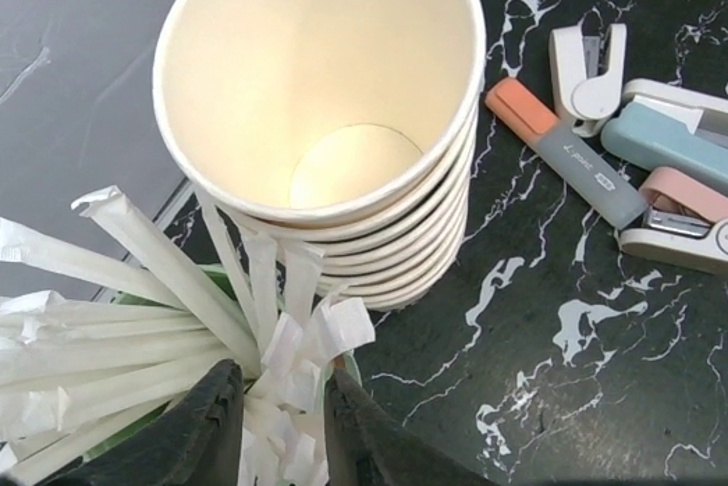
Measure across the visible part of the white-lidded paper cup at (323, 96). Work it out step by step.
Physical size ≈ 8.5 cm
Edges: (153, 96), (478, 96)
Size in pixels = 478 − 153 = 325 px
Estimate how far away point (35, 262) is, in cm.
19.9
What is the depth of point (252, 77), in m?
0.20
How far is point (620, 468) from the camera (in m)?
0.34
